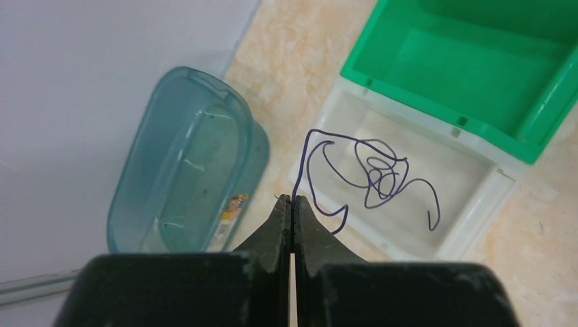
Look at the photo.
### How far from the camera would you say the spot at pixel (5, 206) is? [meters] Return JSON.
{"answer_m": 0.437}

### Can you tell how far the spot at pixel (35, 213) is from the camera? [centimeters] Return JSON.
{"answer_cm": 47.2}

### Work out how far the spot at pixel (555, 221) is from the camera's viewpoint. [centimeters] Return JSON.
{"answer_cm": 25.2}

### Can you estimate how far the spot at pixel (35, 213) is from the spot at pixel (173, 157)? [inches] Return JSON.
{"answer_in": 9.0}

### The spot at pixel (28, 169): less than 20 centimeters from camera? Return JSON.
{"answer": false}

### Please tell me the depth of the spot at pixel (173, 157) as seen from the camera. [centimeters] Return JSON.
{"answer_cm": 55.8}

